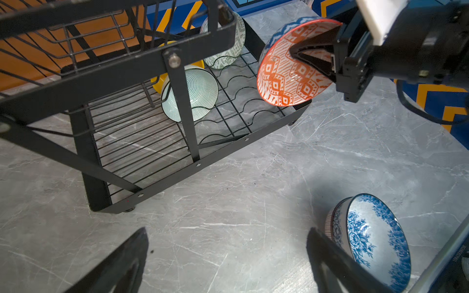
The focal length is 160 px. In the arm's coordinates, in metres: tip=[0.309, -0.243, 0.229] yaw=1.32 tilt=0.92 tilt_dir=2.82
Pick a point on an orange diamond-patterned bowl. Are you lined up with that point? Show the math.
Orange diamond-patterned bowl: at (286, 78)
Going straight down, the gripper lands at: (216, 232)
Offset right in the image ≈ 0.102 m
Offset up in the image ≈ 0.203 m
Image right, in the arm's axes = (cos(yaw), sin(yaw)) = (cos(1.32), sin(1.32)) = (0.248, 0.969)
Image up, in the arm's axes = (-sin(yaw), cos(yaw)) = (-0.969, 0.248)
Move = offset right × image right + offset up × image up = 0.102 × (0.248, 0.969) + 0.203 × (-0.969, 0.248) = (-0.171, 0.149) m
Goal = tip + move = (0.309, -0.243) + (-0.171, 0.149) = (0.138, -0.094) m
Length of the move = √((-0.171)² + 0.149²) = 0.227 m
Lined up (within 0.02 m)? 0.227 ≥ 0.02, so no
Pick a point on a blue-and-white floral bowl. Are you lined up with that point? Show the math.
Blue-and-white floral bowl: at (373, 238)
Going straight down, the gripper lands at: (216, 232)
Offset right in the image ≈ 0.261 m
Offset up in the image ≈ -0.011 m
Image right, in the arm's axes = (cos(yaw), sin(yaw)) = (cos(1.32), sin(1.32)) = (0.248, 0.969)
Image up, in the arm's axes = (-sin(yaw), cos(yaw)) = (-0.969, 0.248)
Move = offset right × image right + offset up × image up = 0.261 × (0.248, 0.969) + (-0.011) × (-0.969, 0.248) = (0.075, 0.250) m
Goal = tip + move = (0.309, -0.243) + (0.075, 0.250) = (0.384, 0.007) m
Length of the move = √(0.075² + 0.250²) = 0.261 m
Lined up (within 0.02 m)? 0.261 ≥ 0.02, so no
